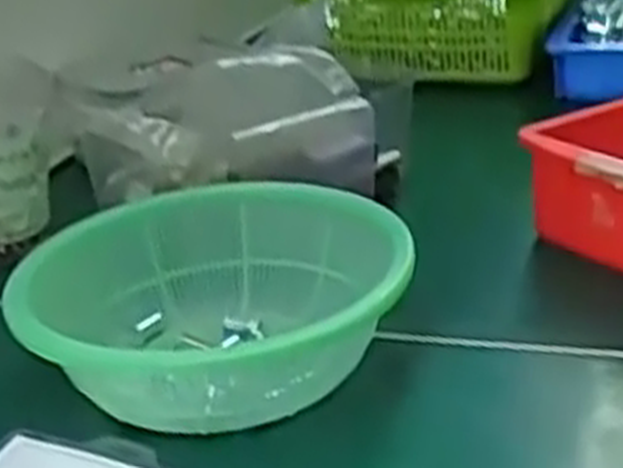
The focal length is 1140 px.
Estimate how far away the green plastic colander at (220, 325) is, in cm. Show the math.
Endpoints: (2, 312), (415, 265)
Real size ≈ 17.6 cm
Apparent size = √((415 - 2)² + (312 - 265)²) = 416 px
Distance from the camera = focal length · real size / apparent size = 1140 · 17.6 / 416 = 48.2 cm
